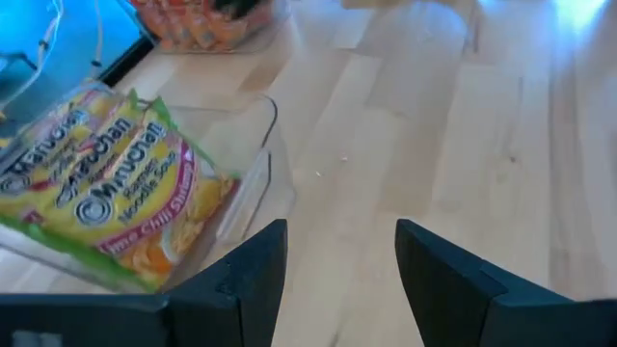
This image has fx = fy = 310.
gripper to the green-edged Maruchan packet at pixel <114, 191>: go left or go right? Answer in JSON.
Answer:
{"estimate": "left"}
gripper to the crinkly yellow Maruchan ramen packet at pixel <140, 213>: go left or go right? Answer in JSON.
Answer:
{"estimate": "left"}
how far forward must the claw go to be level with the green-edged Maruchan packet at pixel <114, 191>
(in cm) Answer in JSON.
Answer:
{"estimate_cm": 11.3}
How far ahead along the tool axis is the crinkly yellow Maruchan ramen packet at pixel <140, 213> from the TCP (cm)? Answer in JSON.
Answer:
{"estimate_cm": 11.4}
